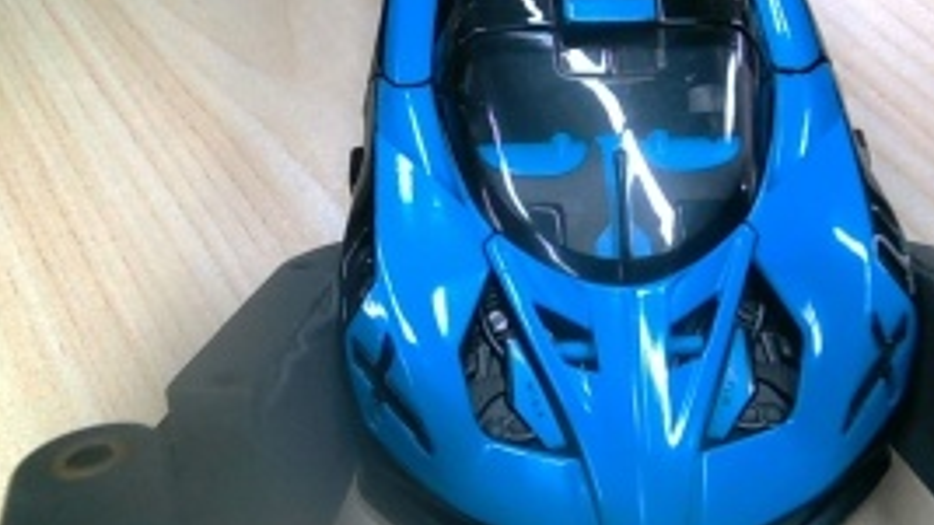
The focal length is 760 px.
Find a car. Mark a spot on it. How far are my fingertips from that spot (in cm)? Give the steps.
Where the fingertips would meet: at (615, 292), depth ≈ 11.2 cm
Car: at (631, 320), depth ≈ 7.6 cm
Ahead = object depth - fingertip depth = 7.6 - 11.2 = -3.6 cm
Right of the fingertips ≈ -0.1 cm
Down from the fingertips ≈ 0.1 cm
Total distance = √(ahead² + right² + down²) = √((-3.6)² + (-0.1)² + 0.1²) = 3.6 cm
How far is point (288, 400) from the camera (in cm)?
6.8
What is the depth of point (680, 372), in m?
0.074
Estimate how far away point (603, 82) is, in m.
0.083
